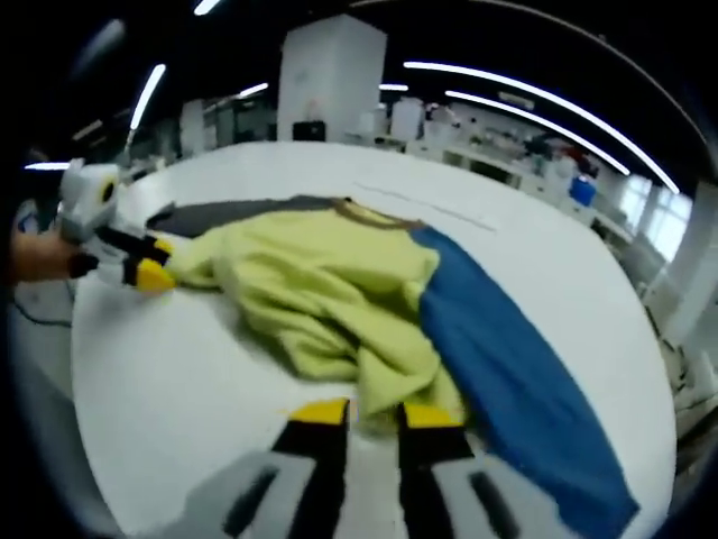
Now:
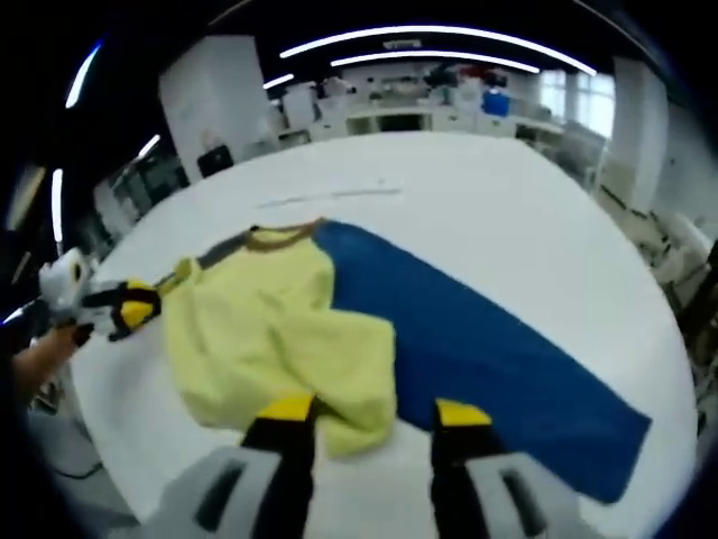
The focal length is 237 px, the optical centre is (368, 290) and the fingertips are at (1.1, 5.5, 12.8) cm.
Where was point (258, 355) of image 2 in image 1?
[322, 306]
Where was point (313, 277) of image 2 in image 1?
[404, 266]
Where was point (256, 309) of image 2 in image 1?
[333, 267]
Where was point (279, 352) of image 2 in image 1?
[345, 311]
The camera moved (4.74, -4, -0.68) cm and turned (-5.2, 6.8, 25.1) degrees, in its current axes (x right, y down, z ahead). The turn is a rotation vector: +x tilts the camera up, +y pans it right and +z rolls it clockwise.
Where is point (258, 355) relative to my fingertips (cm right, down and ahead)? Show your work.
Match in image 1: (322, 306)
Lens distortion: too large to triangulate
Estimated depth ≈ 15.6 cm
Right of the camera ≈ -8.1 cm
Down from the camera ≈ 4.8 cm
From the fingertips = (right, down, depth) - fingertips = (-8.1, 4.8, 15.6) - (1.1, 5.5, 12.8) = (-9.2, -0.7, 2.8) cm
Would the fingertips close on that exact spot? no
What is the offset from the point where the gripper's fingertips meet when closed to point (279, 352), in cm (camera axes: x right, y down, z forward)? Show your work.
Match in image 1: (345, 311)
Lens distortion: too large to triangulate
Estimated depth ≈ 16.1 cm
Right of the camera ≈ -6.5 cm
Down from the camera ≈ 4.5 cm
From the fingertips = (right, down, depth) - fingertips = (-6.5, 4.5, 16.1) - (1.1, 5.5, 12.8) = (-7.6, -1.0, 3.3) cm
Would the fingertips close on that exact spot? no
